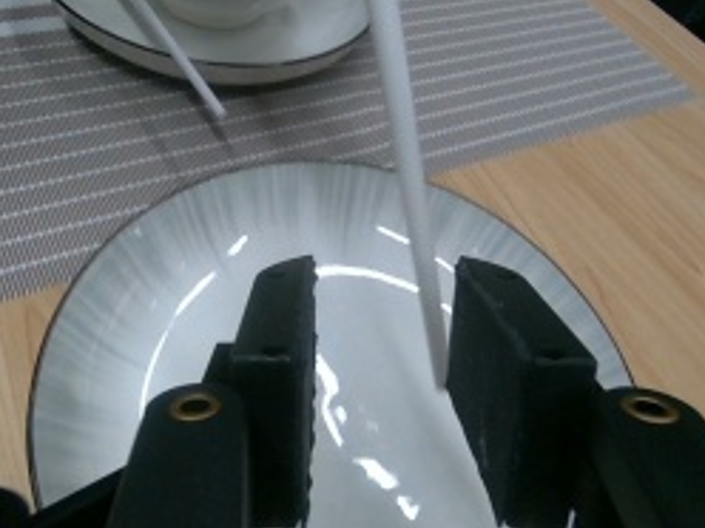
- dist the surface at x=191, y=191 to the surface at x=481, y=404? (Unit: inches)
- 5.7 inches
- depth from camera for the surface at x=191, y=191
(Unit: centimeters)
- 20.6 centimeters
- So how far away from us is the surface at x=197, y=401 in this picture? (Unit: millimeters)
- 70 millimeters
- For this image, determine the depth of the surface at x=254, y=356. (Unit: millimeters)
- 74 millimeters
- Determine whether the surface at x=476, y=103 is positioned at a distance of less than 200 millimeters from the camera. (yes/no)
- No
